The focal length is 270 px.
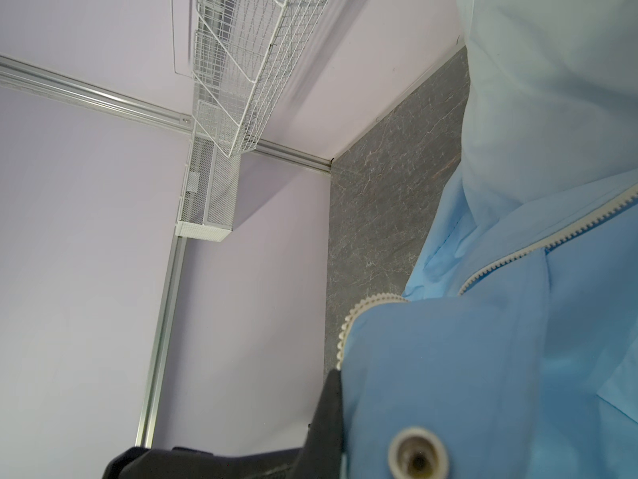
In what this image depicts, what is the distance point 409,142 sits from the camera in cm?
51.2

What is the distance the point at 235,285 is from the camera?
727 mm

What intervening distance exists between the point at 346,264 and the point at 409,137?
0.320 metres

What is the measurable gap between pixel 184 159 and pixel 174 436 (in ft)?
1.959

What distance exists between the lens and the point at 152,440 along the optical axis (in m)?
0.601

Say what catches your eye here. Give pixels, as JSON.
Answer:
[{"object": "fabric", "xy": [497, 373]}]

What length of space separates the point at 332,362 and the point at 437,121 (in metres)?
0.569

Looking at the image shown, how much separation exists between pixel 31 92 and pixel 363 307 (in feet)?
2.868

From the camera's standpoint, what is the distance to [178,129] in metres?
0.725

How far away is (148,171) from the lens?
27.27 inches

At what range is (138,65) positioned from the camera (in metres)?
0.573

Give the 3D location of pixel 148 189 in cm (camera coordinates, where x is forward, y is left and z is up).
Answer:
(68.6, 40.3, 11.3)

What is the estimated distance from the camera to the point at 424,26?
43.1cm

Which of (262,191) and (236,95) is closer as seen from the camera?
(236,95)

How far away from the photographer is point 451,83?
1.415 ft

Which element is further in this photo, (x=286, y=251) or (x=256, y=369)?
(x=286, y=251)

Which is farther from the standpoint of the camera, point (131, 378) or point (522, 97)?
point (131, 378)

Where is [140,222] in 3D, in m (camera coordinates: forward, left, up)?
(0.670, 0.409, 0.039)
